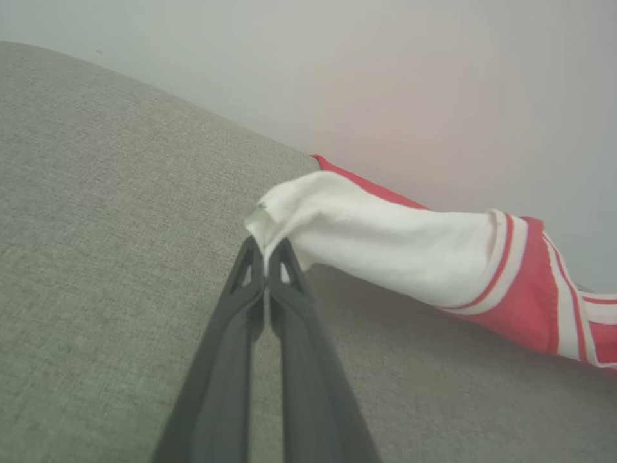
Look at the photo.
Give me the range from the camera to point <202, 37>. Use inches. Answer: Point <202, 37> sits about 17.3in away.
Tell me the distance from the viewpoint to point <587, 187>. Use inches. Answer: About 22.1in.
Quick one: how much further out is point <263, 89> than point <84, 267>? Use inches. Answer: Roughly 13.1in.
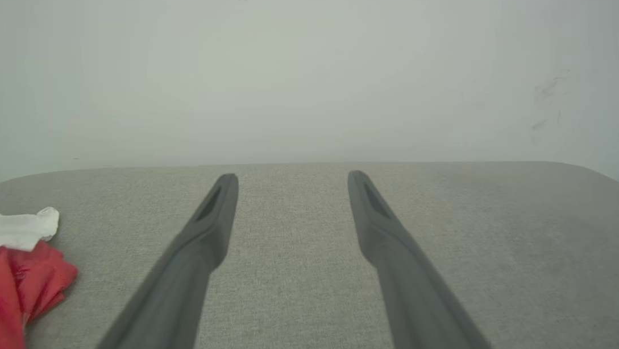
Give me the range from the camera to point <582, 224>. Use inches. Answer: Point <582, 224> sits about 14.0in away.
Tell me the distance from the viewpoint to point <132, 157>. Use inches. Answer: About 23.8in.
Quick one: how much further out is point <498, 129> than point <95, 211>? Use inches. Answer: Roughly 14.7in.
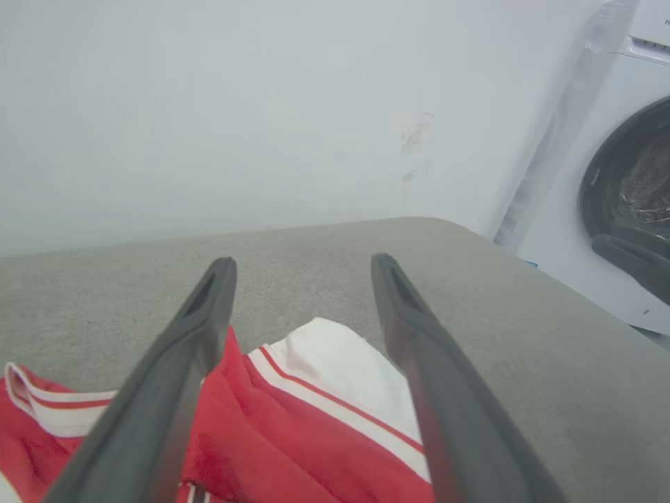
Give me the range from the camera to point <280, 149>. Use inches. Answer: Point <280, 149> sits about 24.2in away.
Tell me the distance from the viewpoint to point <236, 181>. Use inches. Answer: About 23.6in.
Quick one: how much further out is point <580, 127> than point <56, 441>? Use inches. Answer: Roughly 30.4in.
